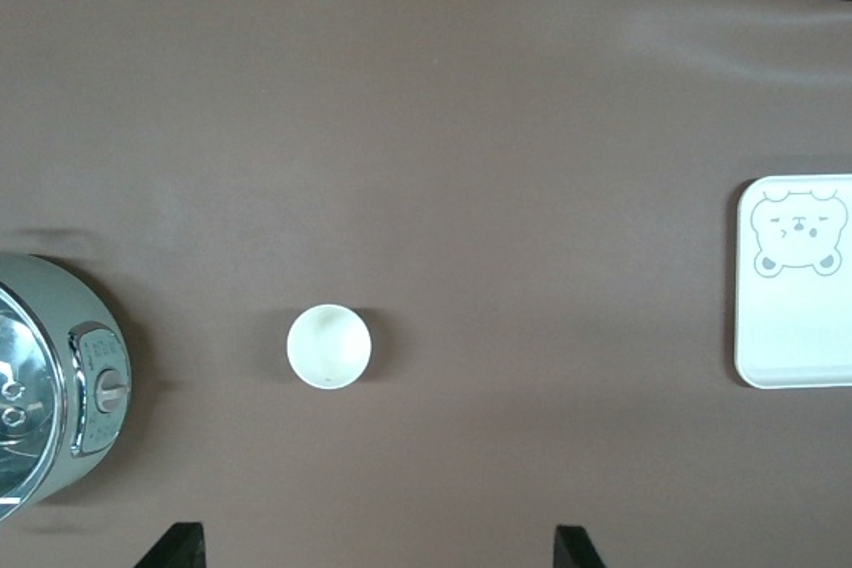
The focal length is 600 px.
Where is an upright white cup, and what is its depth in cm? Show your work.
Location: (328, 348)
Edges: (286, 347), (372, 347)
Apparent size = 372 - 286 = 86 px
Physical size ≈ 7.7 cm
Depth = focal length · physical size / apparent size = 600 · 7.7 / 86 = 53.7 cm
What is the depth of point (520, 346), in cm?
62.7
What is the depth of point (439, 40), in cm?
59.8
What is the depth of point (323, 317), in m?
0.544
